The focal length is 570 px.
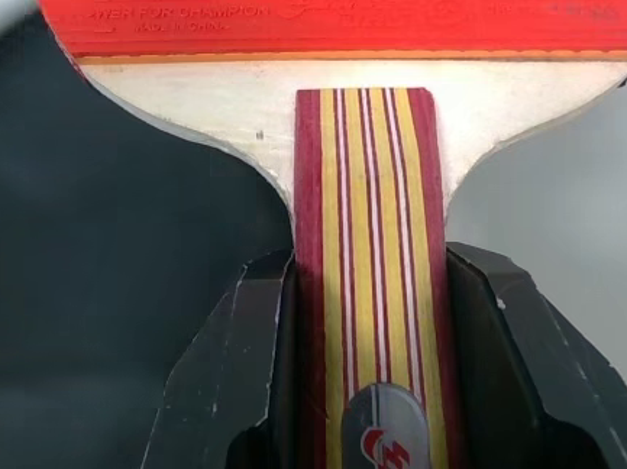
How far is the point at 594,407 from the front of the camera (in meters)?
0.062

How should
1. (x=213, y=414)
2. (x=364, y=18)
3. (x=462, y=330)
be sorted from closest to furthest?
(x=213, y=414) → (x=462, y=330) → (x=364, y=18)

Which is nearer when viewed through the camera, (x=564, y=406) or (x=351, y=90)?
(x=564, y=406)

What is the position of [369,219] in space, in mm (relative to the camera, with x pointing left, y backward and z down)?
(-9, -91, -3)

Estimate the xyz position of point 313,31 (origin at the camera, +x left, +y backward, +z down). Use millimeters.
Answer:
(0, -110, -40)

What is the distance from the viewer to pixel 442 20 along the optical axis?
4.37 inches

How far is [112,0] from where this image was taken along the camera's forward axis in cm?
10.8

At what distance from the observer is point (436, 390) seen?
3.21 inches

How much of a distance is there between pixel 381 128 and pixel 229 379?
55mm

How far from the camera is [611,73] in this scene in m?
0.110

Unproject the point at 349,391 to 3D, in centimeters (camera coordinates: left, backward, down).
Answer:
(-0.5, -8.1, 2.2)

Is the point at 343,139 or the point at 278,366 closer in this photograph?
the point at 278,366

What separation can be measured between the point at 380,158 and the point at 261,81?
1.13 inches

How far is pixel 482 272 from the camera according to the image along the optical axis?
79 millimetres

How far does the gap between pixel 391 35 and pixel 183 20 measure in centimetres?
4.1

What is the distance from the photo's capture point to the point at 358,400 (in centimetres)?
7.8

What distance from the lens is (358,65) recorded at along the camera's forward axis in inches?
4.27

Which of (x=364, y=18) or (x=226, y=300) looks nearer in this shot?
(x=226, y=300)

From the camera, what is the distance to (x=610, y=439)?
0.060 m

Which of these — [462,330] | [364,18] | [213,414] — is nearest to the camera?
[213,414]
